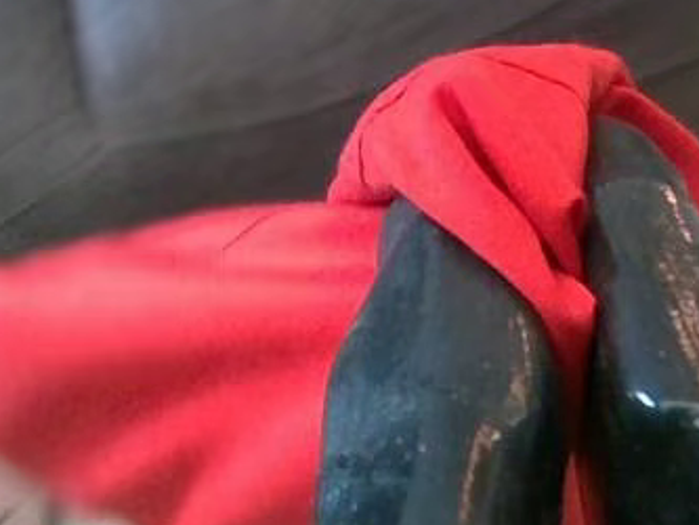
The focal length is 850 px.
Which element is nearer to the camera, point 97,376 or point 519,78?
point 519,78

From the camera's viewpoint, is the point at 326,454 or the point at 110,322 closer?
the point at 326,454

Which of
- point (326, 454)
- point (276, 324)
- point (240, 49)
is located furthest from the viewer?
point (240, 49)

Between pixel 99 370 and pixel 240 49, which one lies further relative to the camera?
pixel 240 49

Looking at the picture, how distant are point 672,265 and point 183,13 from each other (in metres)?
0.61

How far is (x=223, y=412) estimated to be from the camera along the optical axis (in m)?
0.10

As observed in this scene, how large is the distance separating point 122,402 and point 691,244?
0.07m

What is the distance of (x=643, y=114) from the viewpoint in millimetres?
94

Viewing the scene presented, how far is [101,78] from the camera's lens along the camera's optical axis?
65.5 centimetres

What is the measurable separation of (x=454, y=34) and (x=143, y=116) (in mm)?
242

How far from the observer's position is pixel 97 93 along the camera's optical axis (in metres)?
0.66

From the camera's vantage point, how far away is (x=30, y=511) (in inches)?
36.81

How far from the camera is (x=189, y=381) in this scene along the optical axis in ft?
0.34

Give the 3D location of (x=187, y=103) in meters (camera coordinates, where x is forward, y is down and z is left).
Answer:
(0.639, -0.119, 0.119)

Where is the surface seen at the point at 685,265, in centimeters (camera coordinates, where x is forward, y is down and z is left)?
(5.9, 0.0, -2.4)

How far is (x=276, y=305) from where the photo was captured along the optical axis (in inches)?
3.99

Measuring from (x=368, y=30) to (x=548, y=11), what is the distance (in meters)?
0.13

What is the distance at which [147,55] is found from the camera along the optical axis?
0.64 meters

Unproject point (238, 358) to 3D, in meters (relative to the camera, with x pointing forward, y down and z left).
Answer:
(0.103, 0.011, 0.013)

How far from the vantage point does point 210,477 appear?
106mm

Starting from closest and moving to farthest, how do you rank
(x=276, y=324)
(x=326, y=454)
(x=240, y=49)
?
(x=326, y=454) < (x=276, y=324) < (x=240, y=49)

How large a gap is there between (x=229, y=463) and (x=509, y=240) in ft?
0.18
